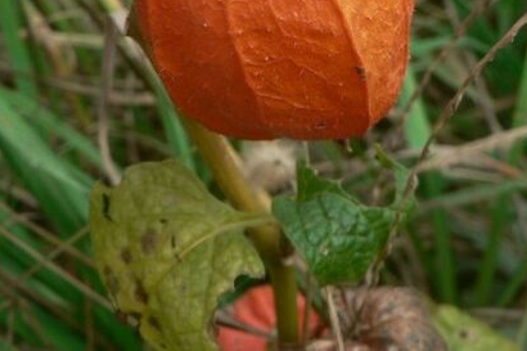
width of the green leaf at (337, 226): 21 mm
